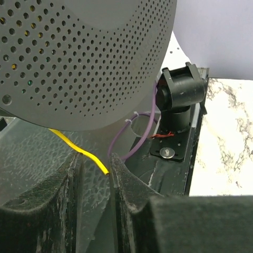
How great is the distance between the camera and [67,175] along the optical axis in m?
0.098

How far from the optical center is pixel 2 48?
0.078m

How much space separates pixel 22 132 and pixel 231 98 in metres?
0.559

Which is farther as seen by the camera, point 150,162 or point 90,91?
point 150,162

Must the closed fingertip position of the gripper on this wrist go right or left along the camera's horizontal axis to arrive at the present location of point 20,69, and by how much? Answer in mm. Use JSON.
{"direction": "left", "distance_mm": 21}

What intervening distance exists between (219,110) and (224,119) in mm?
38

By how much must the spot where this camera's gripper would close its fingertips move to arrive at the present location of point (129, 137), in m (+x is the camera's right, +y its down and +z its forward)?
(0.025, 0.006, 0.385)

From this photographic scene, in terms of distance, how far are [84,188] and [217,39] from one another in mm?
546

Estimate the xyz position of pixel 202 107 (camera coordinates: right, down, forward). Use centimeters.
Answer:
(18.6, -4.8, 59.1)

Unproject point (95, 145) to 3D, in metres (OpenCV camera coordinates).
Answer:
(-0.073, 0.044, 0.529)

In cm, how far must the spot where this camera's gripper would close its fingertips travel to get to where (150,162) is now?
33.6

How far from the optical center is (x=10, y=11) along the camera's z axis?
78 mm

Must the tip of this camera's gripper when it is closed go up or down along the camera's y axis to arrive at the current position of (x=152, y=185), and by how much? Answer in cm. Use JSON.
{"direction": "down", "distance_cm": 9.0}

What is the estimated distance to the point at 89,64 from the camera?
11.3 cm

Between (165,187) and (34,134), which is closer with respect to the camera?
(165,187)

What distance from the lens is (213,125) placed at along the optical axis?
541 mm

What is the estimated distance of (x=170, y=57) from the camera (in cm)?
45.2

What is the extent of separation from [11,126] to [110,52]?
60.1 centimetres

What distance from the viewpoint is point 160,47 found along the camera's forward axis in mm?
165

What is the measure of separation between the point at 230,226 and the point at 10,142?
0.631 metres

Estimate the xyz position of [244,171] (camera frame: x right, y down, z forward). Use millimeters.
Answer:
(215, 82, 438)

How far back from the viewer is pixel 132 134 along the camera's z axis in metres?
0.541

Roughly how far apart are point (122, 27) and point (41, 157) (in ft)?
1.502

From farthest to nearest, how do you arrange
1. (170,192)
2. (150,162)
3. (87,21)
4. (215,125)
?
1. (215,125)
2. (150,162)
3. (170,192)
4. (87,21)

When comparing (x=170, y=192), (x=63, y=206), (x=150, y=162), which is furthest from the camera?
(x=150, y=162)

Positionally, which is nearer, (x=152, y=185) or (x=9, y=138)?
(x=152, y=185)

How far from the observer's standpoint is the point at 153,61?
0.161 meters
